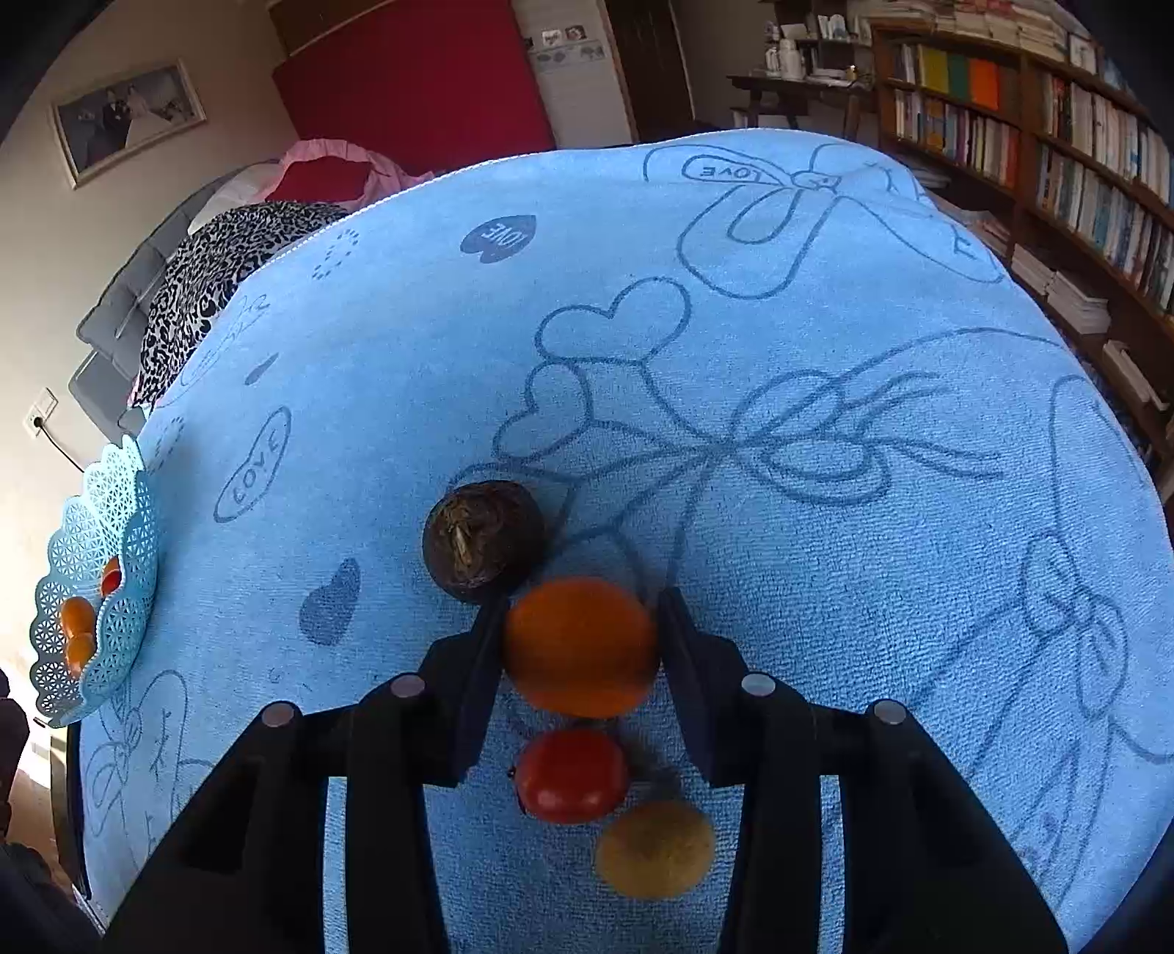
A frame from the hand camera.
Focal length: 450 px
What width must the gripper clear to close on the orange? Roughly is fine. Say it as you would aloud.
four centimetres
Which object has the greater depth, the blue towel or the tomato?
the blue towel
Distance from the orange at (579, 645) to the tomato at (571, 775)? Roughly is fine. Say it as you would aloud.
three centimetres
